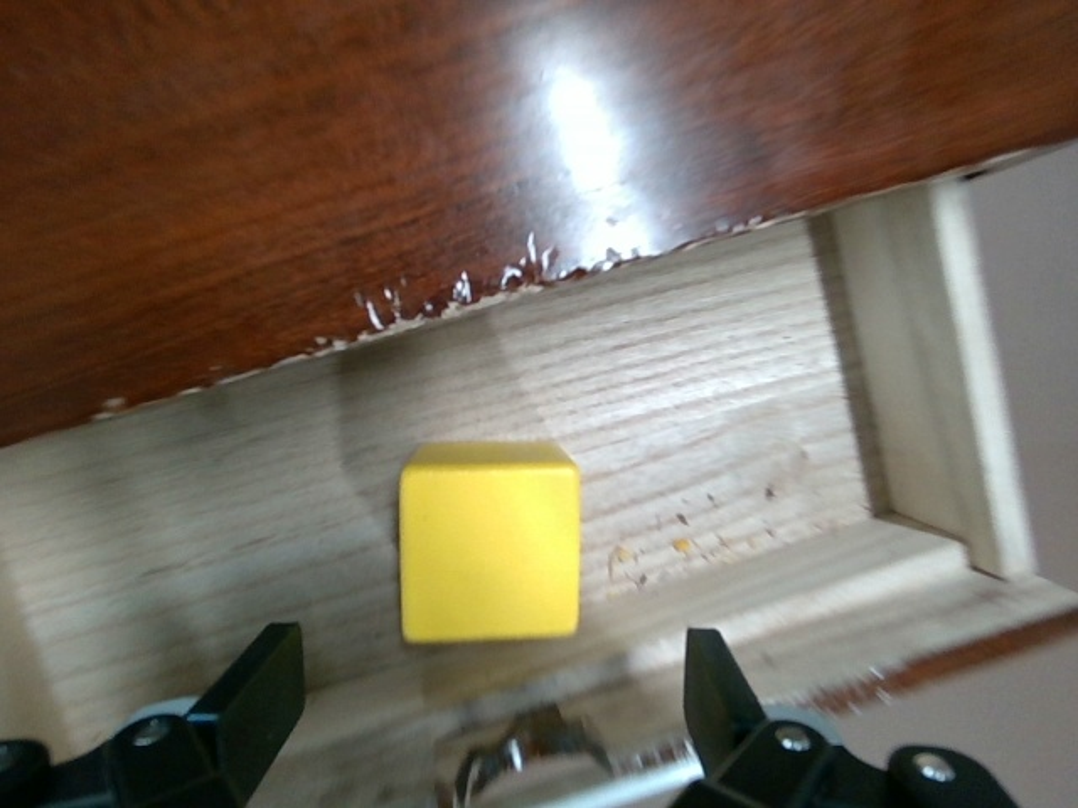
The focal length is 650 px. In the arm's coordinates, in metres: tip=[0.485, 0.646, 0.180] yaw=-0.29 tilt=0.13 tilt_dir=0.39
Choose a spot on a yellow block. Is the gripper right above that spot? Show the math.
Yellow block: at (490, 542)
Spot straight below the gripper: (497, 616)
Gap right in the picture: about -0.001 m
Gap up in the picture: about 0.022 m
Picture right, in the arm's axes = (cos(yaw), sin(yaw)) = (cos(-0.29), sin(-0.29)) = (0.958, -0.286)
Picture up, in the arm's axes = (-sin(yaw), cos(yaw)) = (0.286, 0.958)
Move = gap right * picture right + gap up * picture up = -0.001 * (0.958, -0.286) + 0.022 * (0.286, 0.958) = (0.005, 0.021) m
Goal = tip + move = (0.485, 0.646) + (0.005, 0.021) = (0.490, 0.667) m
Length of the move = sqrt(0.005^2 + 0.021^2) = 0.022 m
Lined up (within 0.02 m)? 0.022 >= 0.02, so no
